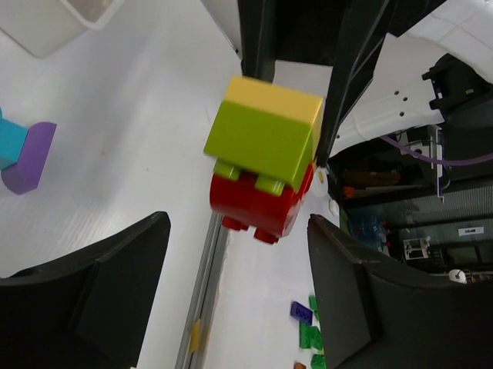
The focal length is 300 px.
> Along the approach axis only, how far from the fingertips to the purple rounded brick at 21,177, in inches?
Counting only the direction the gripper points, the purple rounded brick at 21,177 is ahead of the jaw tips by 3.0 inches.
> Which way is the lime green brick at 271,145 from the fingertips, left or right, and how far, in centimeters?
Lining my fingers up with the lime green brick at 271,145 takes a sideways move of 1.4 centimeters right.
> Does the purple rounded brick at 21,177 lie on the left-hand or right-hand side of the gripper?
To bring the tool in line with the purple rounded brick at 21,177, nudge it left.
